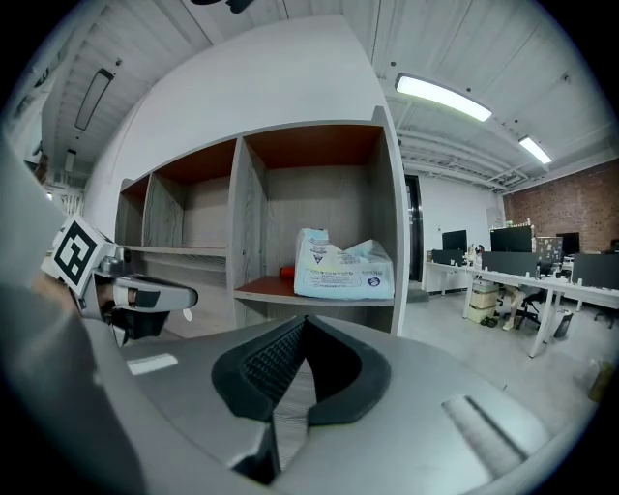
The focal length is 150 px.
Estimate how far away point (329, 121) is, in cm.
19.2
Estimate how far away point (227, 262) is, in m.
0.210
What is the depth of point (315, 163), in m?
0.314
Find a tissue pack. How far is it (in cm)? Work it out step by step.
Position in the image: (340, 269)
Opposite edges: (295, 262), (393, 268)
Size in the image = √((393 - 295)² + (268 - 262)²) = 98 px
True size ≈ 13.2 cm
Distance from the camera = focal length · true size / size in the image = 150 · 13.2 / 98 = 20.2 cm
